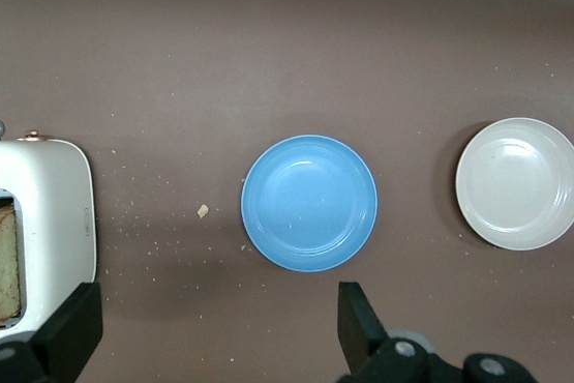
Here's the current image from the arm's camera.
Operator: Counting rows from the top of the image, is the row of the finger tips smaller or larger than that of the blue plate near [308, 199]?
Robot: Larger
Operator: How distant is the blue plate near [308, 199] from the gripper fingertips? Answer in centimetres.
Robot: 44.3cm
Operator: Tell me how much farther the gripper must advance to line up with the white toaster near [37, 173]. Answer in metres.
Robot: 0.274m
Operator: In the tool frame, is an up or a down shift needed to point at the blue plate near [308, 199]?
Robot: Down
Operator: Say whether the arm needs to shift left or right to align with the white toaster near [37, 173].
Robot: Left
